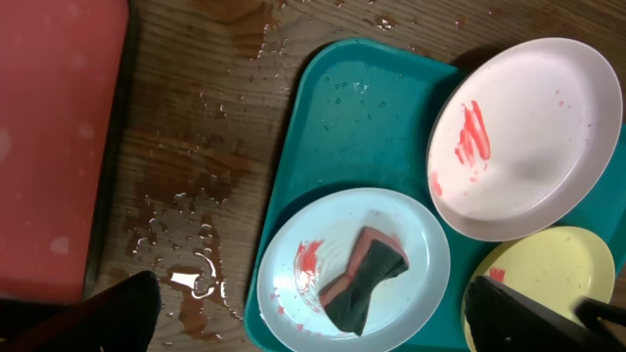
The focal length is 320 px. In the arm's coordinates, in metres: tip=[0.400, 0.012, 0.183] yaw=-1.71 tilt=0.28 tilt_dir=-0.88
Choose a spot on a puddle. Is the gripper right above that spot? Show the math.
Puddle: at (191, 279)
Where the gripper would land: (271, 162)
Offset right in the image ≈ -0.076 m
Offset up in the image ≈ -0.109 m
Image right, in the arm's axes = (cos(yaw), sin(yaw)) = (cos(-1.71), sin(-1.71)) = (-0.139, -0.990)
Image up, in the arm's axes = (-sin(yaw), cos(yaw)) = (0.990, -0.139)
Move = offset right · image right + offset up · image up = -0.076 · (-0.139, -0.990) + (-0.109) · (0.990, -0.139) = (-0.097, 0.090) m
Goal = tip + move = (0.400, 0.012) + (-0.097, 0.090) = (0.303, 0.102) m
Distance to move = √((-0.097)² + 0.090²) = 0.132 m
Lined up (within 0.02 m)? 0.132 ≥ 0.02, so no
